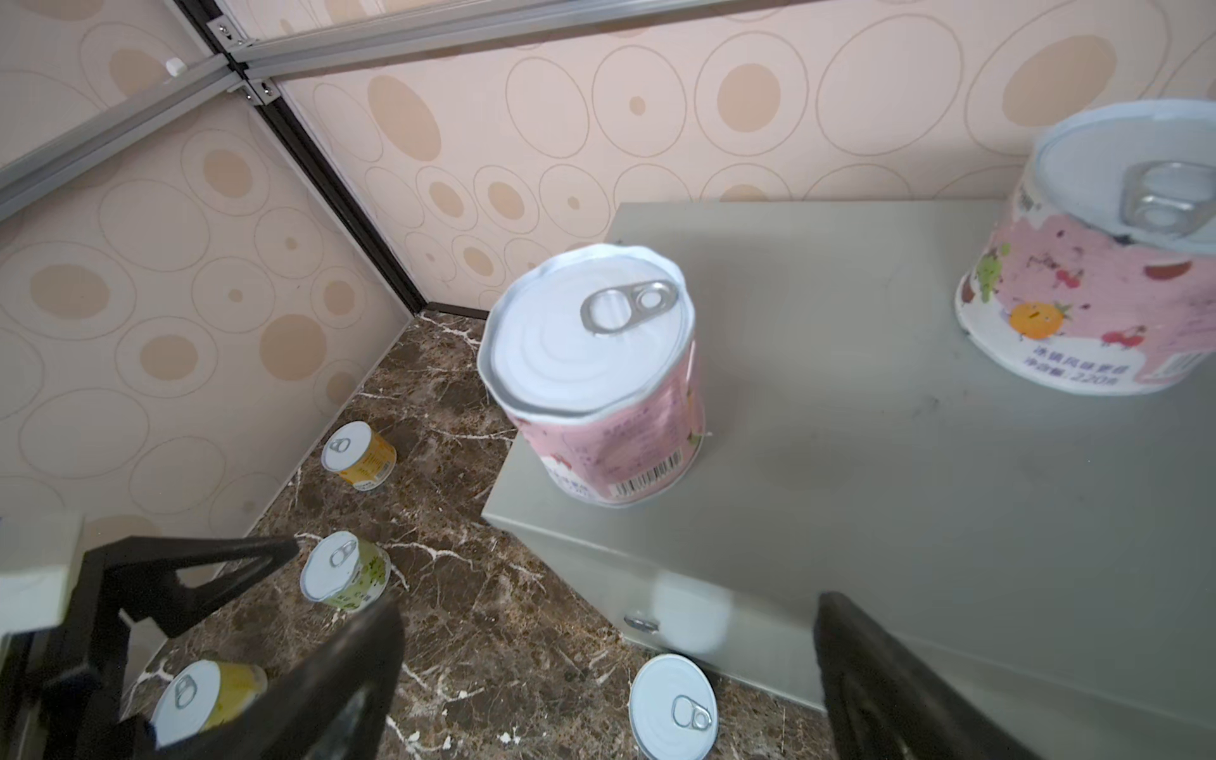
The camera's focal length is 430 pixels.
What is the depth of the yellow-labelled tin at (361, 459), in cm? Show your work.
True size ≈ 9.7 cm
Opposite edges: (332, 434), (385, 479)
Apparent size = √((385 − 332)² + (479 − 434)²) = 70 px
Depth = focal length × true size ÷ apparent size = 430 × 9.7 ÷ 70 = 59.6 cm
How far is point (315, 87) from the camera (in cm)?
58.3
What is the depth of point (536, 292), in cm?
15.9
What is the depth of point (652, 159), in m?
0.488
